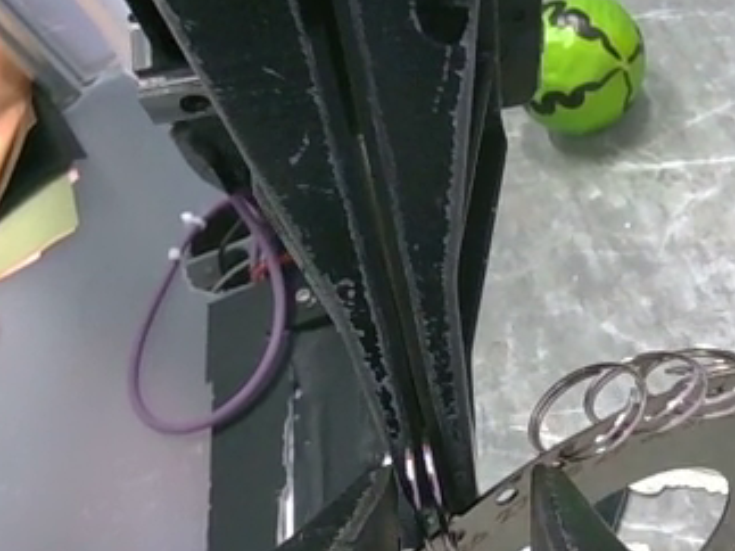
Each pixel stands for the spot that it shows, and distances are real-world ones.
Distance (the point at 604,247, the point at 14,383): 0.436m.
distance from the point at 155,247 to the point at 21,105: 0.261m.
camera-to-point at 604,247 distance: 0.513m.
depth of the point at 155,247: 0.699m.
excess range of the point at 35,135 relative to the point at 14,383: 0.180m.
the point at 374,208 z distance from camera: 0.135m.
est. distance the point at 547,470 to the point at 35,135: 0.808m.
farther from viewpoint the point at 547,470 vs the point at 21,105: The point at 21,105.
